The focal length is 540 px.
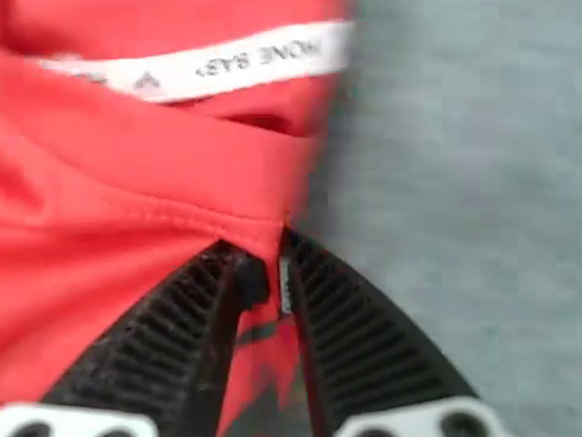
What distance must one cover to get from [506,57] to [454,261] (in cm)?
6.0

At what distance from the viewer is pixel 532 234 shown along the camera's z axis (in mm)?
158

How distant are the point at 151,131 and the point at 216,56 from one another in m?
0.03

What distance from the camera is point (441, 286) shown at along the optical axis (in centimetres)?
16.4

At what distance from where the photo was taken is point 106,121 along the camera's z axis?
0.14 m

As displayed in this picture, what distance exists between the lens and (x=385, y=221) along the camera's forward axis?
16.0 cm

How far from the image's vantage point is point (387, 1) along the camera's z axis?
14.3cm

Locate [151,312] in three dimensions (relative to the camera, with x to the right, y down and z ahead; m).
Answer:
(-0.026, 0.018, 0.102)

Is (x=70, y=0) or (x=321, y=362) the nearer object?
(x=321, y=362)

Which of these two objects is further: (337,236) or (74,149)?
(337,236)

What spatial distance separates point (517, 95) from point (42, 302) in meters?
0.14

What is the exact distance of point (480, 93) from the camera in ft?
0.49

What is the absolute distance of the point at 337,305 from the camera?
0.350ft

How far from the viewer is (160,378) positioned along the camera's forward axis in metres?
0.09

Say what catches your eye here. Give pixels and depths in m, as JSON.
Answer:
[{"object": "red shirt", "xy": [101, 215], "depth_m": 0.142}]

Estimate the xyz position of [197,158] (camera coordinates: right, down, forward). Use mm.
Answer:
(-24, -15, 137)

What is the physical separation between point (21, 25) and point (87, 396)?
102 millimetres

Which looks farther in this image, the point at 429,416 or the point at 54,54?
the point at 54,54
